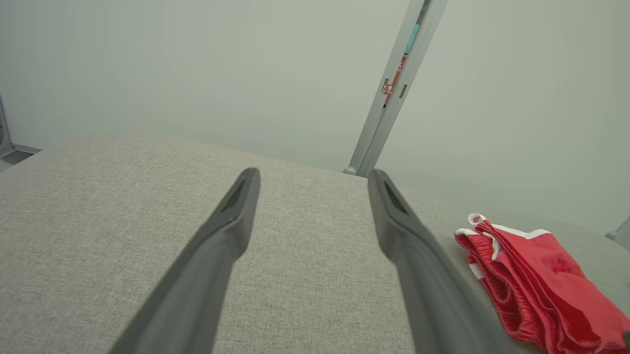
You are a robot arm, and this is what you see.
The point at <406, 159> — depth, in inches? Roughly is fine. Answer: Somewhere near 31in.
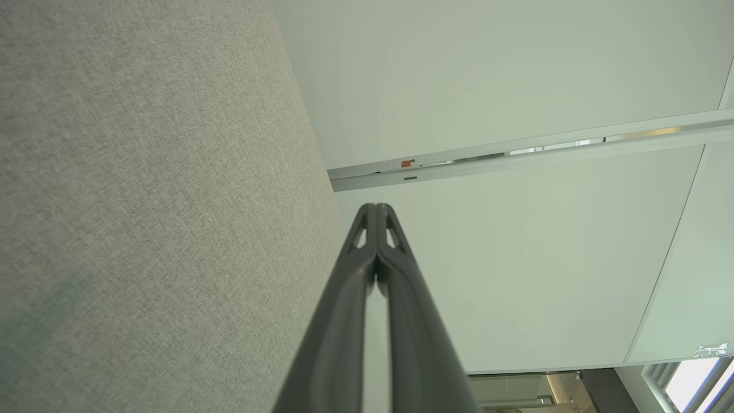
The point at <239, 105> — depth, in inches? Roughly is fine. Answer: Somewhere near 10in.
